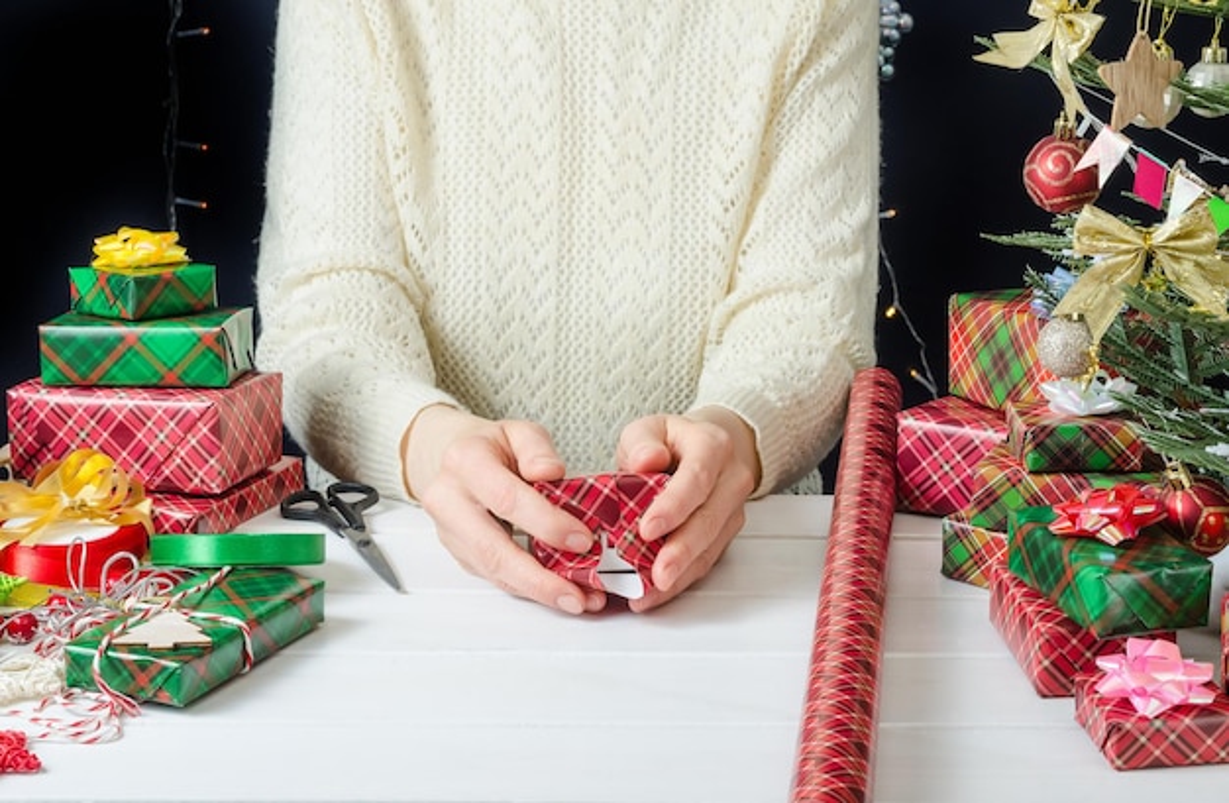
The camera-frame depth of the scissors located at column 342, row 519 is 181.1 cm.
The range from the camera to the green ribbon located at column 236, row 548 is 162.6 cm.
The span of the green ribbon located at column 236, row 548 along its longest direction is 11.9 cm.
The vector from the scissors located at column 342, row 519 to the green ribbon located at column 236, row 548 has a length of 19.2 cm.
